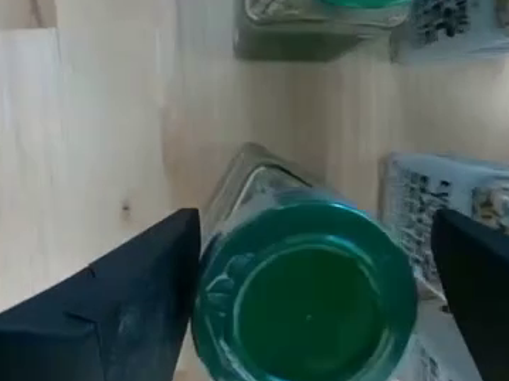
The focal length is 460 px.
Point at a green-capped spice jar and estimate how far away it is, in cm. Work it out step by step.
Pixel: (306, 303)
Endpoints: (196, 296), (416, 296)
Size in pixels = 416 − 196 = 220 px
Physical size ≈ 4.2 cm
Distance = focal length × physical size ÷ size in pixels = 460 × 4.2 ÷ 220 = 8.8 cm
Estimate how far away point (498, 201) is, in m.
0.114
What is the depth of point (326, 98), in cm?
19.2
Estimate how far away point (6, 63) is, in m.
0.218
